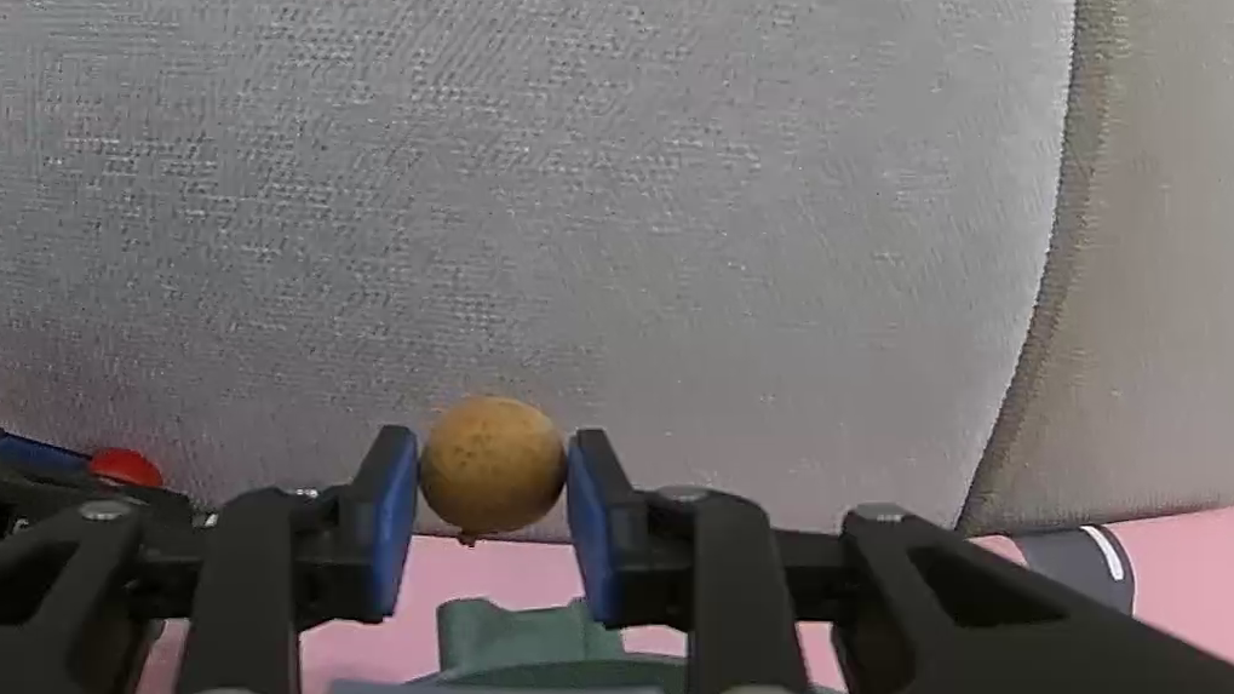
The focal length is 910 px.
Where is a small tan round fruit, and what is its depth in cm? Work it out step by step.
Pixel: (494, 481)
Edge pixels: (492, 396), (492, 534)
Size in pixels = 534 - 396 = 138 px
Physical size ≈ 2.1 cm
Depth = focal length * physical size / size in pixels = 910 * 2.1 / 138 = 13.8 cm
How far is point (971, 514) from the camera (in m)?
0.302
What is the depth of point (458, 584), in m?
0.264
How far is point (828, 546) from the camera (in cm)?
9.0
